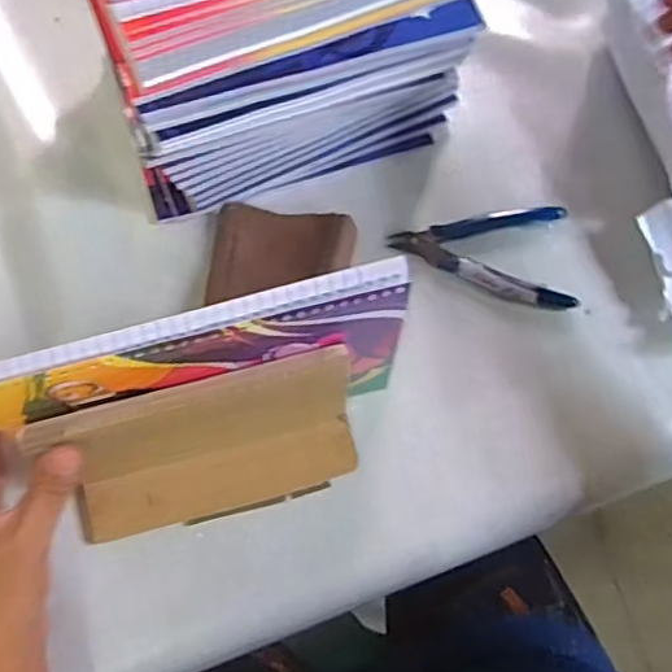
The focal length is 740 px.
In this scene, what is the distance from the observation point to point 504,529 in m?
0.44

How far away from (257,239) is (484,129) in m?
0.18

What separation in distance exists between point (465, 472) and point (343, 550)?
0.285 ft

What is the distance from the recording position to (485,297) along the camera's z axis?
47.7 cm

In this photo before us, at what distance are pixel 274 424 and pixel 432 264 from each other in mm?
154

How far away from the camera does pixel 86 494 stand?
42.2 cm

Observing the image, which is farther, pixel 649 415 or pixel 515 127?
pixel 515 127

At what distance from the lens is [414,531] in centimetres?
43.8

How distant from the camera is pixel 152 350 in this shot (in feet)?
1.02

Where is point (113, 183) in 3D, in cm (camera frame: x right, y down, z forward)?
(-14.8, -10.1, 50.0)

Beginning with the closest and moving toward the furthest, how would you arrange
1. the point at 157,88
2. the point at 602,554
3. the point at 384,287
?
the point at 384,287
the point at 157,88
the point at 602,554

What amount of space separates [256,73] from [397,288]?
6.38 inches

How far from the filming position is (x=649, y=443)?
1.513ft

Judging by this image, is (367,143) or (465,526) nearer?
(465,526)

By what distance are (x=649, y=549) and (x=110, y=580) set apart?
1.07m

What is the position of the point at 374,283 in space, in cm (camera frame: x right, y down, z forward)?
(1.7, -2.2, 32.1)

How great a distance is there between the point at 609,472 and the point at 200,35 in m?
0.34

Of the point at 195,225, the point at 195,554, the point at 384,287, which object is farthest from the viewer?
the point at 195,225

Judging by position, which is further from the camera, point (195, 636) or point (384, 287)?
point (195, 636)

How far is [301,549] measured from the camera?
0.43 meters

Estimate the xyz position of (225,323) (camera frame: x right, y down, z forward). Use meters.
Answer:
(-0.046, -0.005, 0.311)

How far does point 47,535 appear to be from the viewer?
1.125ft

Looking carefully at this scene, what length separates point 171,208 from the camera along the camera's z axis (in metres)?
0.49
